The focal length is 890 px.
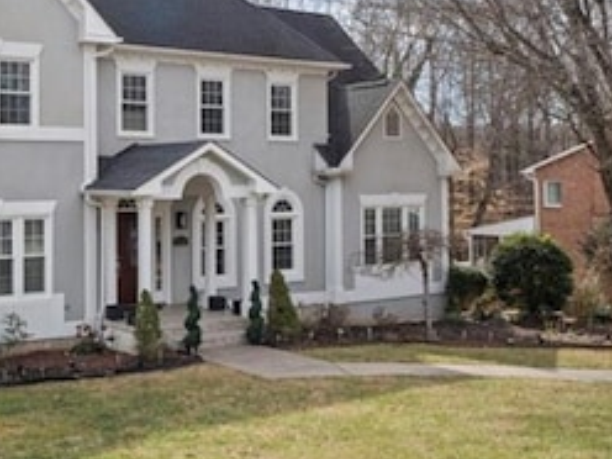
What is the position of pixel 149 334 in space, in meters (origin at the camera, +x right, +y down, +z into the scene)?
(-2.85, 1.88, 16.08)

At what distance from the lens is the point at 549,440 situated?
11.1 metres

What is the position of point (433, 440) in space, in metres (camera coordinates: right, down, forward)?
(1.39, 2.37, 10.74)

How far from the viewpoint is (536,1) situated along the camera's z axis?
1980 centimetres

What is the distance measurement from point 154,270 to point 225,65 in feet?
16.4

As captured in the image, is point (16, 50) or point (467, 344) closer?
point (16, 50)

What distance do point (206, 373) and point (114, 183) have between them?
451cm

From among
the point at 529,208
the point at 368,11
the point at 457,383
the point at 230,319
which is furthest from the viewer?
the point at 529,208

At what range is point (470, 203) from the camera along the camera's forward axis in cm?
4809

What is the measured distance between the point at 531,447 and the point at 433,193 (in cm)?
1450

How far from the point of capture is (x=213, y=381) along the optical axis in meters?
14.5

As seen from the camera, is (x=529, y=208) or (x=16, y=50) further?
(x=529, y=208)

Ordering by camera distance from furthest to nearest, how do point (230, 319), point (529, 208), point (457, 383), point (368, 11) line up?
point (529, 208), point (368, 11), point (230, 319), point (457, 383)

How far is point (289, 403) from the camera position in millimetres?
12835

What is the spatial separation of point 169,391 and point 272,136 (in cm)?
920

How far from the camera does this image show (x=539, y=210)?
35.8m

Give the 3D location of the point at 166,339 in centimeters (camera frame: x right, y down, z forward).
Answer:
(-280, 216, 1773)

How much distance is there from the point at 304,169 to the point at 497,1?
19.4 ft

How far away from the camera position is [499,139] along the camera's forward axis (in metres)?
46.8

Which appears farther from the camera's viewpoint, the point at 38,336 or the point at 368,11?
the point at 368,11

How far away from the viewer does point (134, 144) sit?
1895 cm

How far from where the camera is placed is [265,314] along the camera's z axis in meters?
19.6

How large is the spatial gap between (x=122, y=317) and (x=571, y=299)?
12857 mm
